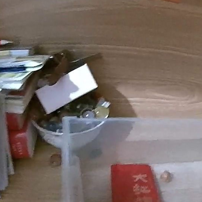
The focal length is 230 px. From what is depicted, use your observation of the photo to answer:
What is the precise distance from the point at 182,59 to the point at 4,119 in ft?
0.898

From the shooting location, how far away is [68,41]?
330 mm

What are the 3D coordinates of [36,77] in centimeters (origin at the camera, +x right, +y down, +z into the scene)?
(-8.2, -3.3, 28.5)

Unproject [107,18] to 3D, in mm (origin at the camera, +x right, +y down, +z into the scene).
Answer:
(6, -120, 317)

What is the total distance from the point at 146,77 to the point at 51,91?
158 millimetres

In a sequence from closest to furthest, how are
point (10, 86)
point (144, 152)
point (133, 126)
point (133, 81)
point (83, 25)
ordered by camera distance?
point (10, 86) → point (133, 126) → point (144, 152) → point (83, 25) → point (133, 81)

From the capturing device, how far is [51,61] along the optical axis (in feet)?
0.928

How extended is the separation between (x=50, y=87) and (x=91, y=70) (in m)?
0.090

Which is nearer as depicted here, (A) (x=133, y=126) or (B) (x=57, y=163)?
(A) (x=133, y=126)

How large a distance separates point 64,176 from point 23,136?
0.115m

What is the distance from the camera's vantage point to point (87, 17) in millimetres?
314

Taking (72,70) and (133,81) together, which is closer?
(72,70)

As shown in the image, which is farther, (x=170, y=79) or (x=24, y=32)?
(x=170, y=79)

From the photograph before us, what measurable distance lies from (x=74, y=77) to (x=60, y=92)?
2.6 centimetres

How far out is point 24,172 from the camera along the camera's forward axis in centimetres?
28.3

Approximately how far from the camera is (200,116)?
0.402 metres

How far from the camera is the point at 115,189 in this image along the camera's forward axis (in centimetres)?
25.2

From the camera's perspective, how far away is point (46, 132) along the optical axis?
11.05 inches

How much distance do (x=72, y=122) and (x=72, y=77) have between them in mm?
57

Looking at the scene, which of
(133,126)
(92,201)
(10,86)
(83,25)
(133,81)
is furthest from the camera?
(133,81)

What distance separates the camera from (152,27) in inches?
12.81

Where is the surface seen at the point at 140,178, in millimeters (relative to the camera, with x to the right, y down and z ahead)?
(48, 95, 270)

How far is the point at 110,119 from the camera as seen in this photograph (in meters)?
0.265
